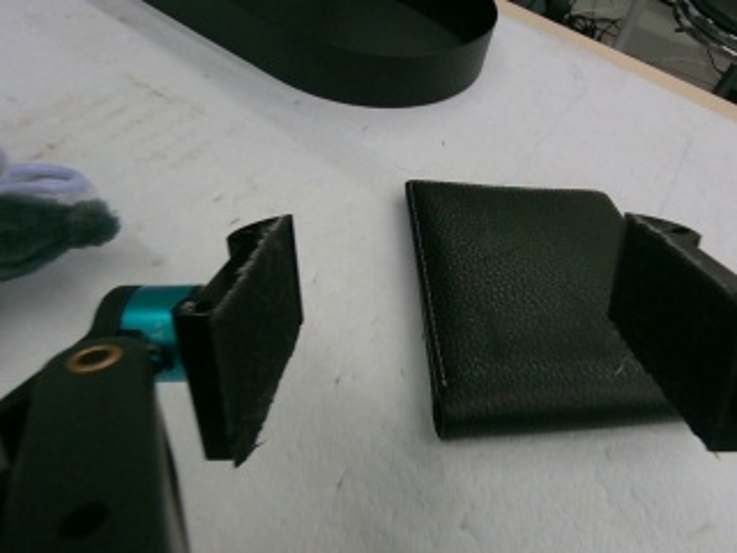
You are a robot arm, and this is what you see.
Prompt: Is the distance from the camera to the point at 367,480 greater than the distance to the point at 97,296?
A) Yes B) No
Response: B

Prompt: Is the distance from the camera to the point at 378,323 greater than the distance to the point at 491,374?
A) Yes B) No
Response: A

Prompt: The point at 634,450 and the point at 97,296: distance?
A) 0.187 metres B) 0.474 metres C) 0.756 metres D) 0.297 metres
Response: A

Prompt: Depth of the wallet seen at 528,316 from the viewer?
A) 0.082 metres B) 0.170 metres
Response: B

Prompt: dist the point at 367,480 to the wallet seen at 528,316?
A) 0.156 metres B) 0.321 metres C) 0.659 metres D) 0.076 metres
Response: D

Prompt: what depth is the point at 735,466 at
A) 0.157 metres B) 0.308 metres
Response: A

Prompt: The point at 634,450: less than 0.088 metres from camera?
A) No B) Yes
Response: A

